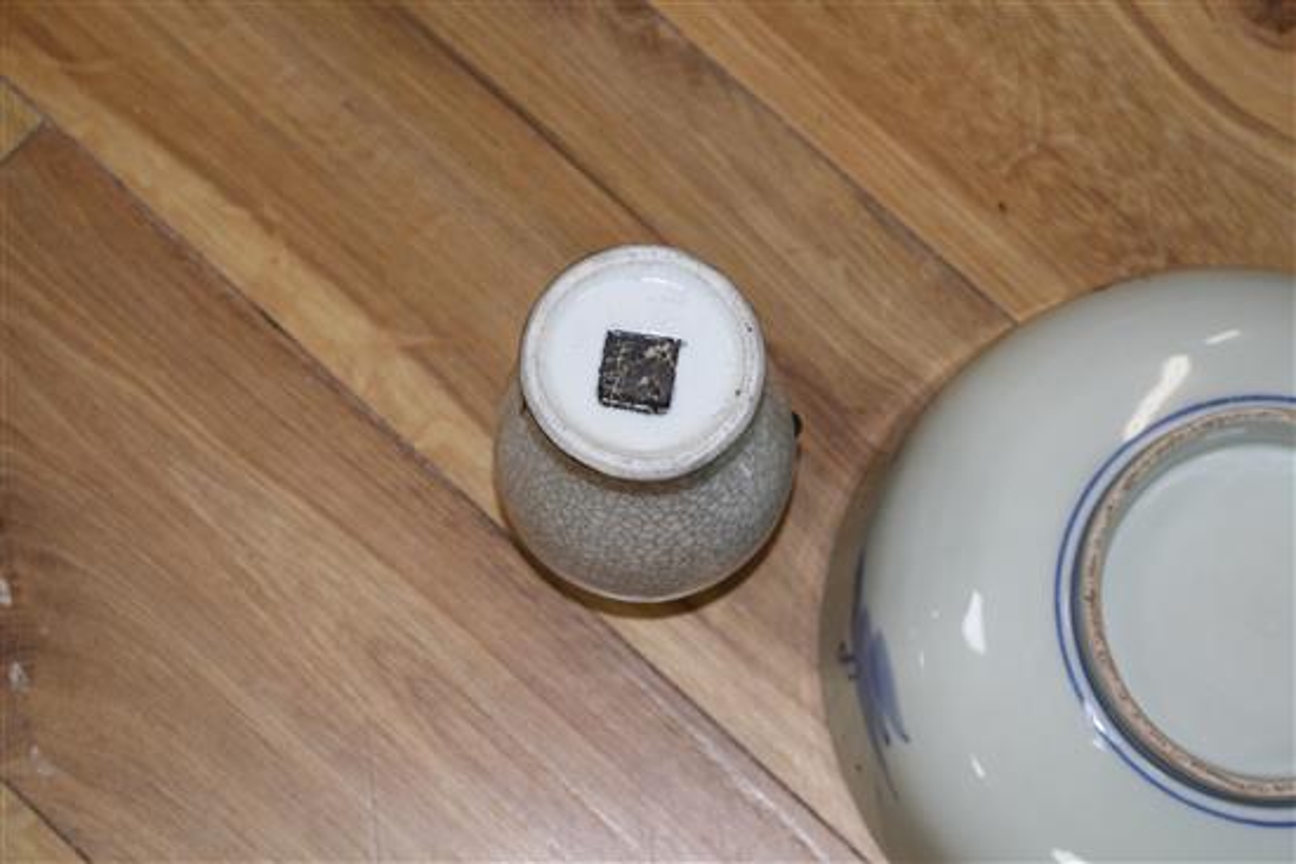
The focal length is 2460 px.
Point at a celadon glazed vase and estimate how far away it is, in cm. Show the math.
Pixel: (642, 429)
Edges: (637, 246), (646, 599)
Apparent size = √((646 − 637)² + (599 − 246)²) = 353 px
Physical size ≈ 11.5 cm
Depth = focal length × physical size ÷ apparent size = 2460 × 11.5 ÷ 353 = 80.1 cm
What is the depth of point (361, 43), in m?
1.026
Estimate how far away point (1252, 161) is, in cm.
101.6
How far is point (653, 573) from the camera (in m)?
0.862
